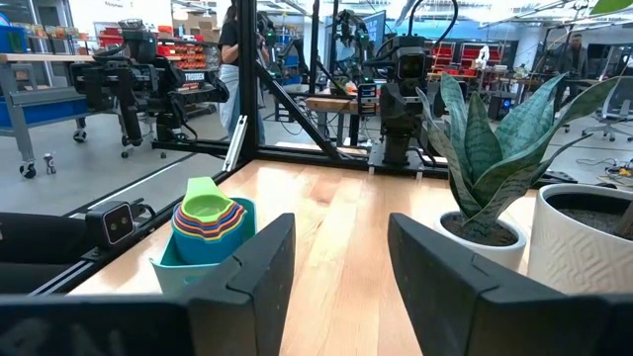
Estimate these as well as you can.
> How far does the white pot at (x=581, y=257) sit to either side of the jaws? Roughly is fine.
8 inches right
> What vertical offset, in the gripper frame, lies between the white pot at (x=581, y=257) and the gripper's approach axis? Roughly is fine.
3 inches down
> What's the distance from my viewpoint to the white pot at (x=581, y=257)? Roughly is fine.
9 inches
